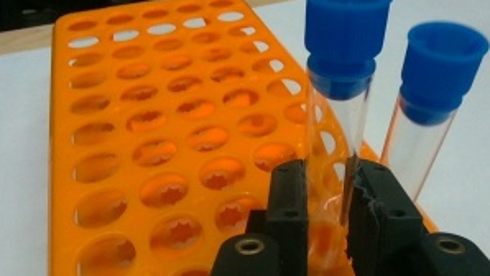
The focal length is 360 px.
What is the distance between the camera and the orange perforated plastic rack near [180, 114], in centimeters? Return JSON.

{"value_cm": 17}

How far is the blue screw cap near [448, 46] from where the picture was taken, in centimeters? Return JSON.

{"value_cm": 8}

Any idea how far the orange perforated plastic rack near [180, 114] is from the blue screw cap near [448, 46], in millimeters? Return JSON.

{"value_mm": 127}

